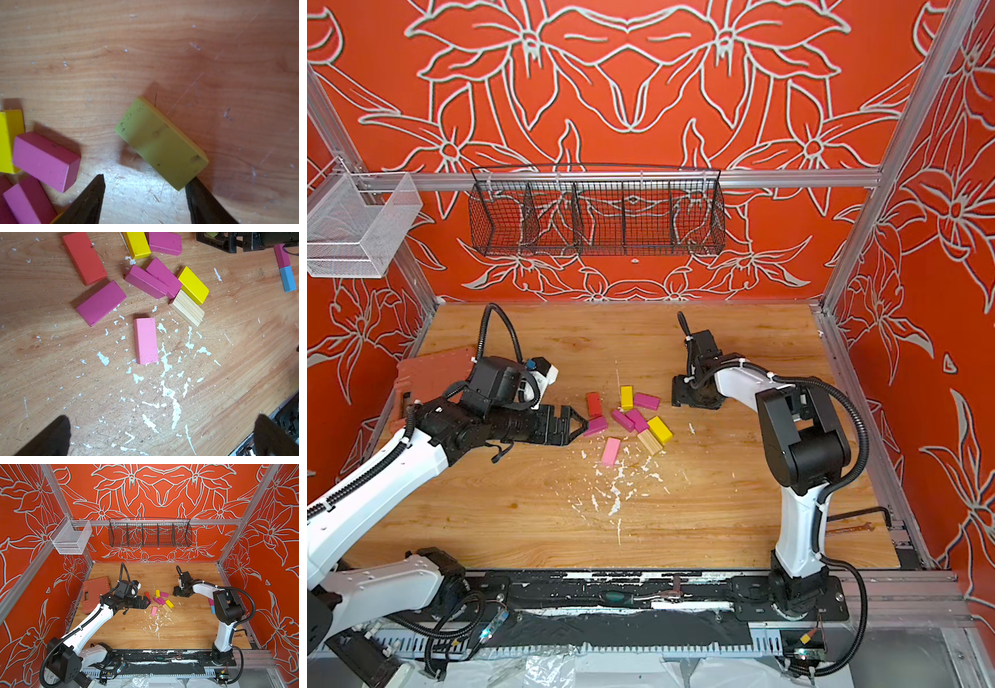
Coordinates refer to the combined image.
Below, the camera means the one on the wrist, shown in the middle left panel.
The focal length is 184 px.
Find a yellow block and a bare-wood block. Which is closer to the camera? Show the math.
Yellow block: at (135, 236), depth ≈ 26.8 cm
Bare-wood block: at (186, 307), depth ≈ 29.5 cm
Depths: 26.8 < 29.5
Closer: yellow block
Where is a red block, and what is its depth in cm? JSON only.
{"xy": [84, 258], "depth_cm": 23.2}
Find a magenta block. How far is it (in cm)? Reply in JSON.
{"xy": [164, 241], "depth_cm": 29.0}
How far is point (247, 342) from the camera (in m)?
0.372
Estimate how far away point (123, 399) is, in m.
0.249
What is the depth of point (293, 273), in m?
0.482
